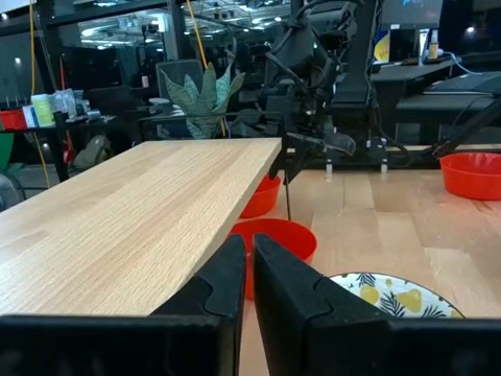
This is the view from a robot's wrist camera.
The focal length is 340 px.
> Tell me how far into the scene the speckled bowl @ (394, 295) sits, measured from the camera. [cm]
About 29.4 cm.
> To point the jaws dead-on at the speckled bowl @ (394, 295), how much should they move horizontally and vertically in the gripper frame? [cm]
Right by 14.3 cm / down by 13.0 cm.
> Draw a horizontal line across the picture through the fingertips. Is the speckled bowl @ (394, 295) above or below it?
Below.
